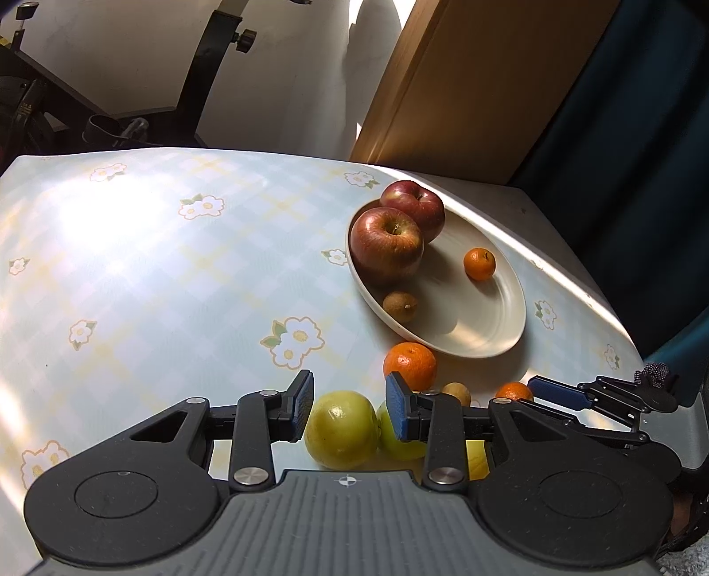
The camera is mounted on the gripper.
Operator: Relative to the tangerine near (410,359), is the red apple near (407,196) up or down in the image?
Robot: up
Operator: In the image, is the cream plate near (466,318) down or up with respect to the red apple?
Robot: down
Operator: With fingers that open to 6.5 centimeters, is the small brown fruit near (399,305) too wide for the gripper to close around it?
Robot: No.
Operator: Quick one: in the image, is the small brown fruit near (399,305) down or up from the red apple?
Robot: down
